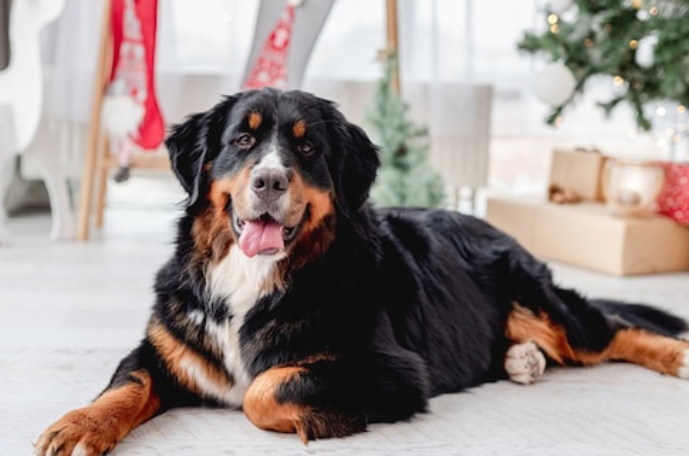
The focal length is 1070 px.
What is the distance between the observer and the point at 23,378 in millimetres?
2600

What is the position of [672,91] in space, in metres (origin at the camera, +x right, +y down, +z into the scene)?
(1.29, -0.54, 4.22)

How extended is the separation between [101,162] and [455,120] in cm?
184

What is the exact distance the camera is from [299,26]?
4.53 metres

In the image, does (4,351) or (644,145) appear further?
(644,145)

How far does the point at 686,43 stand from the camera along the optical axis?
4.13 m

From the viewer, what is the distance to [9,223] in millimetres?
5032

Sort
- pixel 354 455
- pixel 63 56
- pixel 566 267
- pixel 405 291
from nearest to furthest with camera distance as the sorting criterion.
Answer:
pixel 354 455, pixel 405 291, pixel 566 267, pixel 63 56

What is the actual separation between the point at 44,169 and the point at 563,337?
2565 mm

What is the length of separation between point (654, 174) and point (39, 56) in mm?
2516

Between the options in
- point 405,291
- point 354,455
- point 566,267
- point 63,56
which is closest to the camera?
point 354,455

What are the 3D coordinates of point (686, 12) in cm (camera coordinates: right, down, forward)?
(131, -82, 409)

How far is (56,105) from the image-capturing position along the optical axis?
17.4 feet

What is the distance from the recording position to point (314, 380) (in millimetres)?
2164

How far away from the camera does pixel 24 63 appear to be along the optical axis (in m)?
4.39

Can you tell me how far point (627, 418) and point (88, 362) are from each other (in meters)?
1.34

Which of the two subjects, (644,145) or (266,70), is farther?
(644,145)

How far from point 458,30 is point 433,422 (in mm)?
3569

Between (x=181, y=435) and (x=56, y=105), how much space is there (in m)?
3.44

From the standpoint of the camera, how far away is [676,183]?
14.1 ft

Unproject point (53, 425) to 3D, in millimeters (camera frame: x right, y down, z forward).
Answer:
(-550, 373, 2033)

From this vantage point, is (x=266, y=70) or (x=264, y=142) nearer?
(x=264, y=142)

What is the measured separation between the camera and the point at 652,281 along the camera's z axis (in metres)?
4.10
